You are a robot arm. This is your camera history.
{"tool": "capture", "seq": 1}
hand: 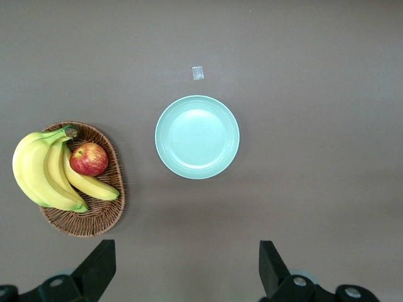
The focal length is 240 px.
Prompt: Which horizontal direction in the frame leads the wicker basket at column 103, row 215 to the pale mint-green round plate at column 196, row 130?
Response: right

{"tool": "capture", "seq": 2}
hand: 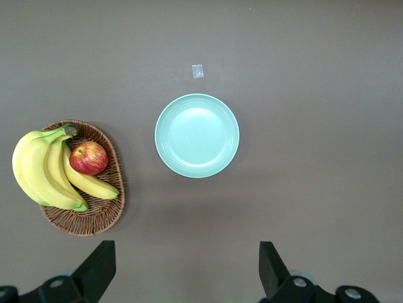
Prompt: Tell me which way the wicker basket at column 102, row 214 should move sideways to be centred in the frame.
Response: right

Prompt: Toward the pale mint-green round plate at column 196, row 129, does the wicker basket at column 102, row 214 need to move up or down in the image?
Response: up

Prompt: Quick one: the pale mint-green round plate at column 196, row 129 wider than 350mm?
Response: no

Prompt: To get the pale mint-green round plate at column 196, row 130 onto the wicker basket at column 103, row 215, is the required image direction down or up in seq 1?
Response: down

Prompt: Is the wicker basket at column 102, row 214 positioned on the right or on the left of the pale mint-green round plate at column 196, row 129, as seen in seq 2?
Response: left

